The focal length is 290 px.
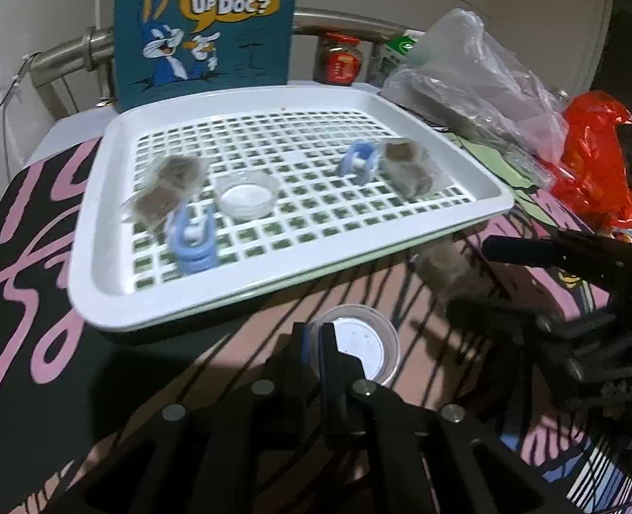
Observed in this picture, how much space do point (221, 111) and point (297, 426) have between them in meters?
0.303

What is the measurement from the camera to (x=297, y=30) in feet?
1.337

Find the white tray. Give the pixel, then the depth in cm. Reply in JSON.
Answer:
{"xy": [97, 286], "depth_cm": 10.0}

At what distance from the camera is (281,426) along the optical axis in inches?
2.75

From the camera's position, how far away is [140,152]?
0.702 feet

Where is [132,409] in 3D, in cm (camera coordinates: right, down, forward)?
(-8.3, 6.9, 9.8)

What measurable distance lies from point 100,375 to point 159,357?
3.5 centimetres

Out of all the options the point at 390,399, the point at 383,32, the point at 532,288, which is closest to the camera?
the point at 390,399

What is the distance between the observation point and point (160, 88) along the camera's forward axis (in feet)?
1.007

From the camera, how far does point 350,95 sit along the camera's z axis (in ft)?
1.075

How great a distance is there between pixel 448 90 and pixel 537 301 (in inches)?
13.60

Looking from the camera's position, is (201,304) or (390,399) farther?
(201,304)

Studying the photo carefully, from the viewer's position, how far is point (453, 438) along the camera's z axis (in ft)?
0.183

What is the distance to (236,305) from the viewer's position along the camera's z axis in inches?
5.67

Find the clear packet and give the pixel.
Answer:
[446, 262]

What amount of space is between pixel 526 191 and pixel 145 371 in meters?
0.421

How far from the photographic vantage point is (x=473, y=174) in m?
0.233

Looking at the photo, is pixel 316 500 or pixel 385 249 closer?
pixel 316 500

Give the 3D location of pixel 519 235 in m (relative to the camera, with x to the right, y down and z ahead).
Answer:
(0.194, -0.020, 0.225)
